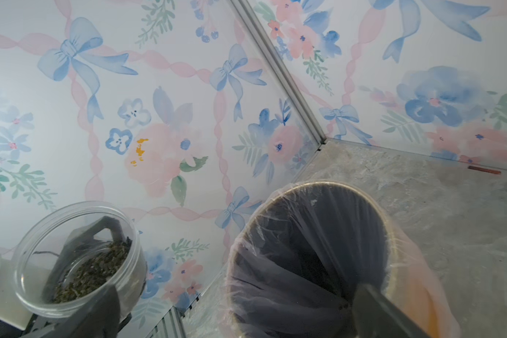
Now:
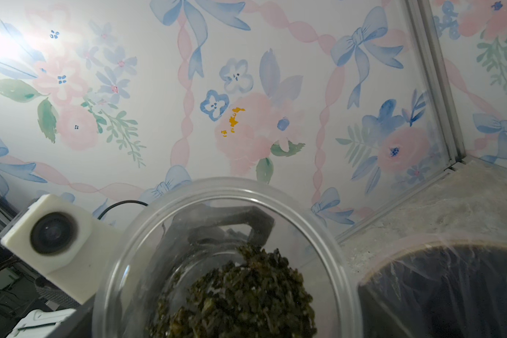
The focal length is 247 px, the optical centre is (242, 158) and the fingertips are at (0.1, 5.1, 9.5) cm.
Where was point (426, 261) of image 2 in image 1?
[275, 210]
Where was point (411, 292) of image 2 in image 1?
[271, 233]
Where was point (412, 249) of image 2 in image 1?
[266, 204]
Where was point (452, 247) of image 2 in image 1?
[285, 195]
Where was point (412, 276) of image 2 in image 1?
[269, 222]
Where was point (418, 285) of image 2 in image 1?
[275, 227]
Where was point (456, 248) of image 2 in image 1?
[286, 194]
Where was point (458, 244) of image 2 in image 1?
[287, 192]
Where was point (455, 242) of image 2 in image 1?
[286, 191]
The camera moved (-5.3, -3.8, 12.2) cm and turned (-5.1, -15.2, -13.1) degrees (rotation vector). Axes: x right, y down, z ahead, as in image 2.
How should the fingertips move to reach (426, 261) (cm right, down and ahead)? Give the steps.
Same point in image 1: (275, 210)
Lens distortion: small
Corrected for the turn = (275, 210) rotated by (5.1, 15.2, 13.1) degrees = (333, 204)
Disparity in x = 333 - 426 = -93 px
Pixels from centre = 333 - 242 = 91 px
Depth = (focal length × move right - pixels from centre × move ahead) / disparity = (247 × (-5.3) - 91 × 12.2) / (-93) = (-1309.1 - 1110.2) / (-93) = -2419.3 / (-93) = 26.0 cm
Right of the camera ≈ 19.5 cm
Down from the camera ≈ 10.2 cm
Offset = (right, down, depth) - fingertips = (19.5, 10.2, 26.0) - (0.1, 5.1, 9.5) = (19.4, 5.1, 16.5) cm
Is that point where the fingertips would close? no
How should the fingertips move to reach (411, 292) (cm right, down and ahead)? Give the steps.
Same point in image 1: (271, 233)
Lens distortion: small
Corrected for the turn = (271, 233) rotated by (5.1, 15.2, 13.1) degrees = (323, 226)
Disparity in x = 323 - 411 = -88 px
Pixels from centre = 323 - 242 = 81 px
Depth = (focal length × move right - pixels from centre × move ahead) / disparity = (247 × (-5.3) - 81 × 12.2) / (-88) = (-1309.1 - 988.2) / (-88) = -2297.3 / (-88) = 26.1 cm
Right of the camera ≈ 18.0 cm
Down from the camera ≈ 13.3 cm
Offset = (right, down, depth) - fingertips = (18.0, 13.3, 26.1) - (0.1, 5.1, 9.5) = (17.9, 8.2, 16.6) cm
Is that point where the fingertips would close? no
